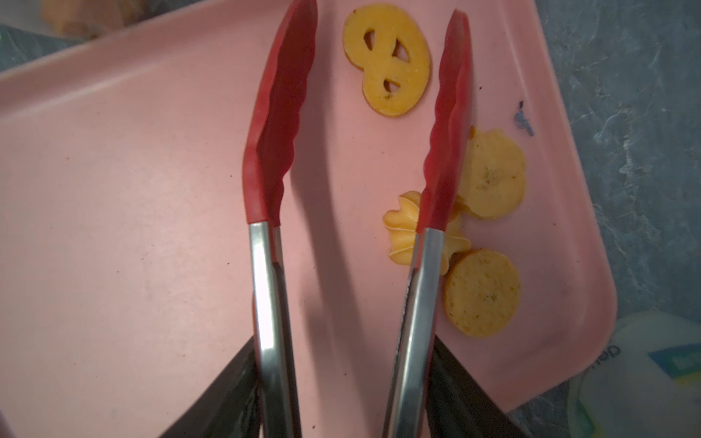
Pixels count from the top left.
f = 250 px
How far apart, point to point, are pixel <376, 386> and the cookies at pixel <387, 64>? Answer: ~151 mm.
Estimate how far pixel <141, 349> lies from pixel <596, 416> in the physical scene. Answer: ~240 mm.
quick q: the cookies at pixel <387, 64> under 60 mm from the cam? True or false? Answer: False.
